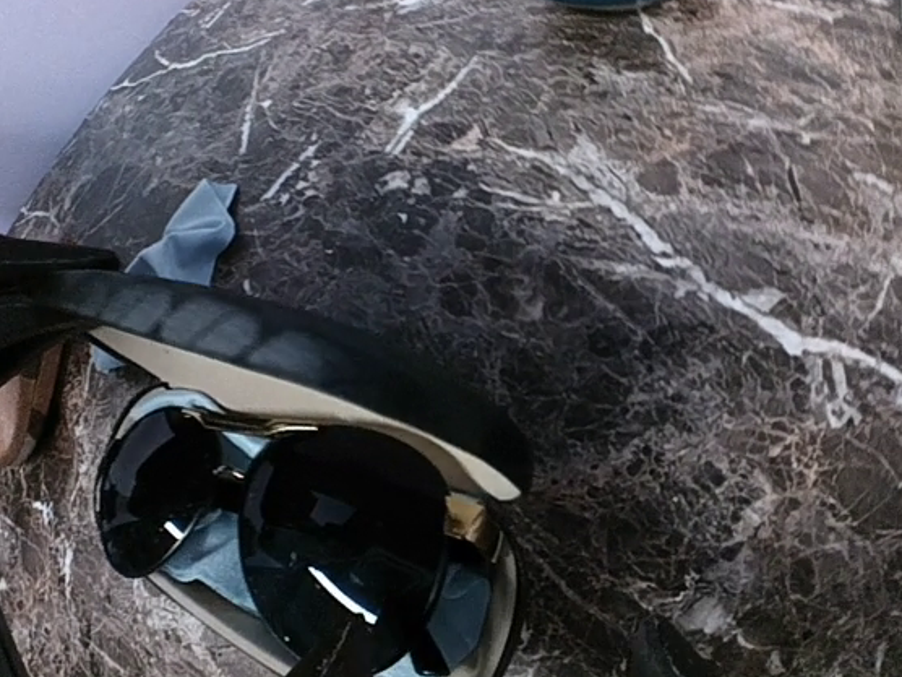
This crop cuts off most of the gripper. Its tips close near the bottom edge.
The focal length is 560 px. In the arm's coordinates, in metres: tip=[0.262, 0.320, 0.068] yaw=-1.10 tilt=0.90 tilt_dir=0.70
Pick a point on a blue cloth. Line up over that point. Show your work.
Blue cloth: at (200, 231)
Spot straight below the gripper: (557, 629)
Gap right in the image ≈ -0.164 m
Gap up in the image ≈ 0.167 m
Image right, in the arm's axes = (cos(yaw), sin(yaw)) = (cos(-1.10), sin(-1.10)) = (0.454, -0.891)
Image up, in the arm's axes = (-sin(yaw), cos(yaw)) = (0.891, 0.454)
Move = gap right × image right + gap up × image up = -0.164 × (0.454, -0.891) + 0.167 × (0.891, 0.454) = (0.074, 0.222) m
Target = tip + move = (0.262, 0.320) + (0.074, 0.222) = (0.336, 0.542) m
Distance to move = √(0.074² + 0.222²) = 0.234 m
Lined up to begin with (within 0.02 m)? 0.234 ≥ 0.02, so no
